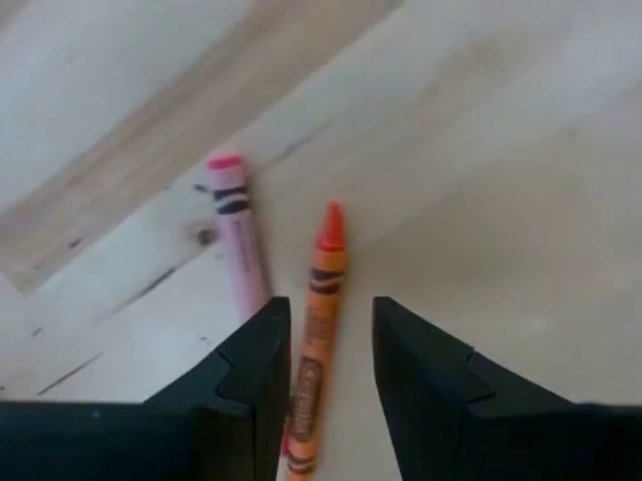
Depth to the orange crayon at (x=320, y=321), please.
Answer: approx. 11.7 cm
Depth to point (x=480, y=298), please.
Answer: approx. 11.5 cm
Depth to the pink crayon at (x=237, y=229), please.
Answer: approx. 11.4 cm
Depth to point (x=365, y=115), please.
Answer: approx. 10.5 cm
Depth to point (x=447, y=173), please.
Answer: approx. 10.7 cm
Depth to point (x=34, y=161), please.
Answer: approx. 11.7 cm
